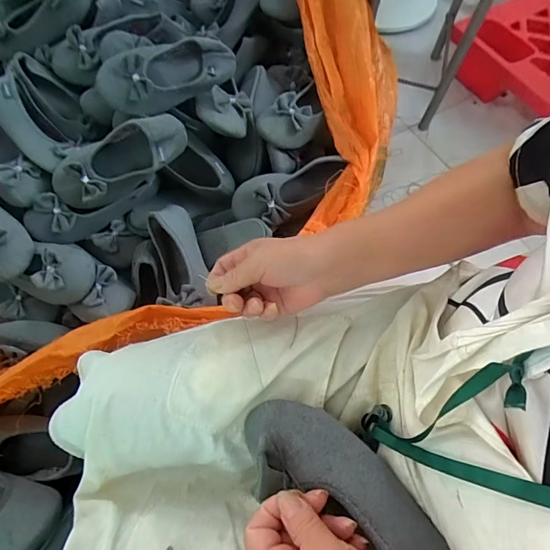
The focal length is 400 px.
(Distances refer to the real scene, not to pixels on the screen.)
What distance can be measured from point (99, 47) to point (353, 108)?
1.577ft

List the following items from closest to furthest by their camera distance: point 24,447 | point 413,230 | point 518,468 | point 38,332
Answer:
point 518,468
point 413,230
point 24,447
point 38,332

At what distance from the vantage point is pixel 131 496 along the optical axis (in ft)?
1.28

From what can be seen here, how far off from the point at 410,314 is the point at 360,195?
11.70 inches

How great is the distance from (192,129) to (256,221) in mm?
239

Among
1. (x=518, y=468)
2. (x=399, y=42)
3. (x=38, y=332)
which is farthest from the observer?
(x=399, y=42)

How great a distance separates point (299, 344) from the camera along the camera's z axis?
393 millimetres

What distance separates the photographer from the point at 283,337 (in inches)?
15.64

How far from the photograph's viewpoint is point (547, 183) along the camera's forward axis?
29.6 cm

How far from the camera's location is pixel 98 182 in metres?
0.68

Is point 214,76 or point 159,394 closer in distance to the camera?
point 159,394

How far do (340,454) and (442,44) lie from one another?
132.0 cm

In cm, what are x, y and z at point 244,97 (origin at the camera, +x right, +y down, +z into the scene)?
(-5.8, -32.9, 74.6)

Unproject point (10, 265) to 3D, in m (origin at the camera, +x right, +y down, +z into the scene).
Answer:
(-0.445, -0.016, 0.677)

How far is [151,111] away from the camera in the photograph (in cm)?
71.4

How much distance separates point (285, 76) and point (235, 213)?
14.38 inches

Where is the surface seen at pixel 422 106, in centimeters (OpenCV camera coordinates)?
(41.5, -47.3, 112.8)

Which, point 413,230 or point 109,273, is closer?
point 413,230

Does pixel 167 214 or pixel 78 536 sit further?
pixel 167 214

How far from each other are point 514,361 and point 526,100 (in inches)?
47.57

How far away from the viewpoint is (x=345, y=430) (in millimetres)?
337

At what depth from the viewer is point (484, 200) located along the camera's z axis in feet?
1.12

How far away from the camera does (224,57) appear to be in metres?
0.75
